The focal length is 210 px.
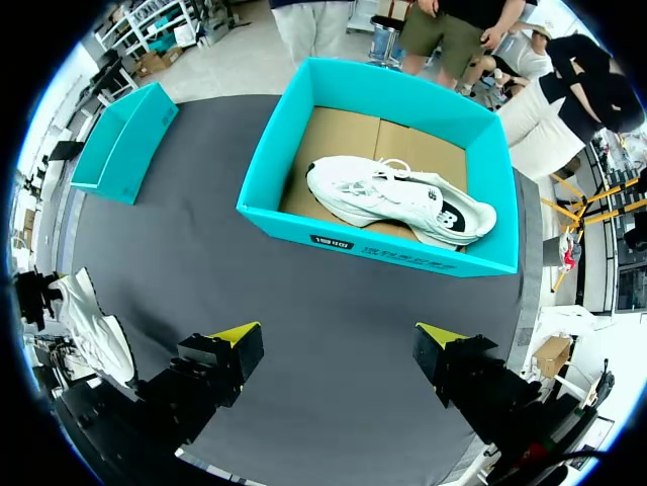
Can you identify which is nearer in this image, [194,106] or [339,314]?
[339,314]

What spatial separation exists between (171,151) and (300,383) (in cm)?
59.0

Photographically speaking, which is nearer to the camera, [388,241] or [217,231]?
[388,241]

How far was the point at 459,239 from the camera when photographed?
27.9cm

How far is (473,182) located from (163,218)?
0.655 meters

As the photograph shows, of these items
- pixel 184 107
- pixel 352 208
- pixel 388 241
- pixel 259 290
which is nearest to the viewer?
pixel 388 241

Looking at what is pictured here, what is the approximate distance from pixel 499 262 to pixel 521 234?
0.239m

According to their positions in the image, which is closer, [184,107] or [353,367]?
[353,367]

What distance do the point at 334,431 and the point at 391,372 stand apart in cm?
17.4

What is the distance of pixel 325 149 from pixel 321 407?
0.480 m

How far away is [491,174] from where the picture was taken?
0.294m

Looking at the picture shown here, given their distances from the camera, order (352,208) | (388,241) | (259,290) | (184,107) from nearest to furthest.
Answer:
(388,241), (352,208), (259,290), (184,107)

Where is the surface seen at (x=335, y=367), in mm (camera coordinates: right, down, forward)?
(-7, 200, 323)

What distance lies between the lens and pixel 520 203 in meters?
0.389

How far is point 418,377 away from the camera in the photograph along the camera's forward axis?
1.070ft

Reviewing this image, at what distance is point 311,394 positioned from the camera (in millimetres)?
313

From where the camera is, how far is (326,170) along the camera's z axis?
296 millimetres

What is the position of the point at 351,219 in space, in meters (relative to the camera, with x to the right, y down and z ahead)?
(0.018, -0.047, 0.329)

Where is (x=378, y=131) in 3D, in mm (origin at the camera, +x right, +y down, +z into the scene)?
(79, -239, 379)

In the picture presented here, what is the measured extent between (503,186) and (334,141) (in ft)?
1.045

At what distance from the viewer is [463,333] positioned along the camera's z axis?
1.119ft

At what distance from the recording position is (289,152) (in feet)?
1.072

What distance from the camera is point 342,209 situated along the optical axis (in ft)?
1.041
